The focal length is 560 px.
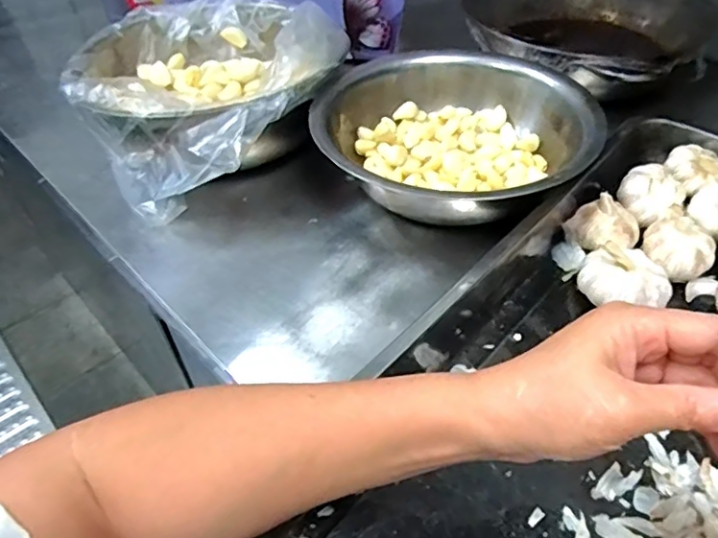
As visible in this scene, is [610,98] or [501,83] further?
[610,98]

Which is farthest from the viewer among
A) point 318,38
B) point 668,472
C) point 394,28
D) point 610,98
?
point 394,28

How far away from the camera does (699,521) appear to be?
1.091ft

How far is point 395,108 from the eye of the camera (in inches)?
25.70

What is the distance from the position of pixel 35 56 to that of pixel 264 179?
0.707 meters

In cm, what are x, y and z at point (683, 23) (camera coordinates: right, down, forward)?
(43.4, -32.8, 72.1)

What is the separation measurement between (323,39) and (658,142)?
0.383 meters

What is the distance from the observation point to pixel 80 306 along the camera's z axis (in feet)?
5.838

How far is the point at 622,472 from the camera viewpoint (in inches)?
14.36

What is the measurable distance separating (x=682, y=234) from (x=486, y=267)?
177 mm

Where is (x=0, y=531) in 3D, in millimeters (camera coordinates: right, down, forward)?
(-150, 110, 248)

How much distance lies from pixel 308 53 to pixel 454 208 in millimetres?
257

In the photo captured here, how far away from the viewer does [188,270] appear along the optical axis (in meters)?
0.590

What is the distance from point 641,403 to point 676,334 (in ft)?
0.122

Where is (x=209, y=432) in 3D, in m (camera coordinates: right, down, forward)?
(-0.073, 0.080, 0.285)

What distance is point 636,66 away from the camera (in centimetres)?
60.7

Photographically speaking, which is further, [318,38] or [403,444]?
[318,38]

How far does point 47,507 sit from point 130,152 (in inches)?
15.31

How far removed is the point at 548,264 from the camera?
19.49 inches

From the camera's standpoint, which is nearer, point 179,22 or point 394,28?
point 179,22

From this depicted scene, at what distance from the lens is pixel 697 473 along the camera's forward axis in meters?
0.357

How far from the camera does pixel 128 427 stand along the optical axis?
0.295 m

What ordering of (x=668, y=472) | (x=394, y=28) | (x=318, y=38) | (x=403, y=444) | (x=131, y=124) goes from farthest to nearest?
1. (x=394, y=28)
2. (x=318, y=38)
3. (x=131, y=124)
4. (x=668, y=472)
5. (x=403, y=444)
